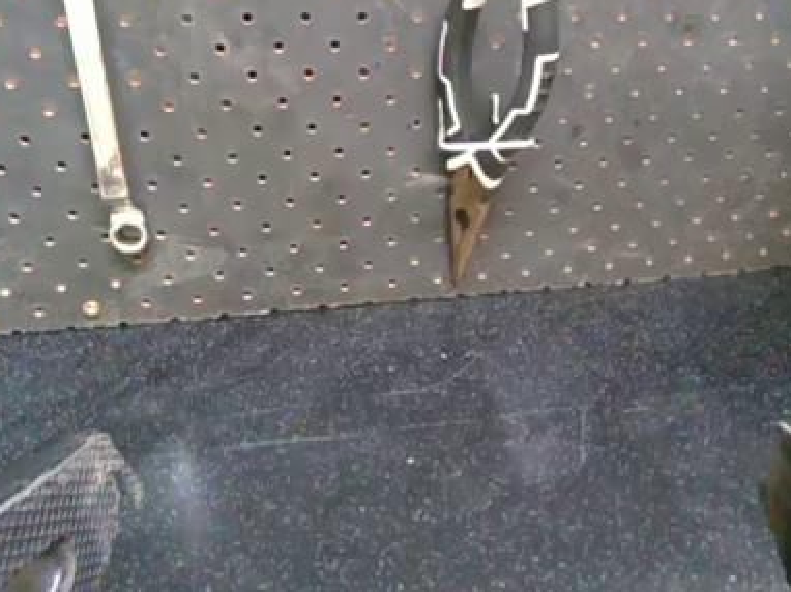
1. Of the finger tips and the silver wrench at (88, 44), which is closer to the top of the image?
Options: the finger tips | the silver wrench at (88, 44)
the silver wrench at (88, 44)
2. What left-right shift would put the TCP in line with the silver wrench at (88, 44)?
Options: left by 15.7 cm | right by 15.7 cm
left by 15.7 cm
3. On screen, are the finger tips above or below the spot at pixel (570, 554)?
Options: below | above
above
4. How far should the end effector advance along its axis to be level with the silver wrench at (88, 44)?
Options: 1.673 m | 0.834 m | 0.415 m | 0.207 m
0.207 m
